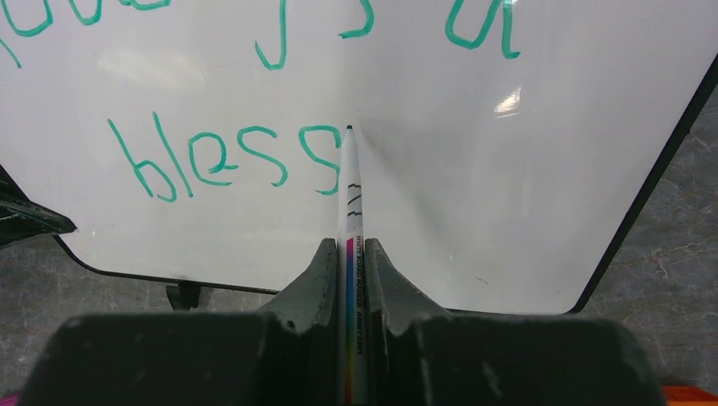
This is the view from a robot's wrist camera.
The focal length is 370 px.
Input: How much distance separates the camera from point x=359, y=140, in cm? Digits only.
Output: 19.8
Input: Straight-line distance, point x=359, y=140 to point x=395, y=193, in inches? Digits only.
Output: 1.6
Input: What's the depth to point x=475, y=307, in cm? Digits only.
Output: 27.3
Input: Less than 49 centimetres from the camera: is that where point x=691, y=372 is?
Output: yes
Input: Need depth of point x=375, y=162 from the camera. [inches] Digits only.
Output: 8.1
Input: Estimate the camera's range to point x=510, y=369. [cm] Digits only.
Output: 3.1
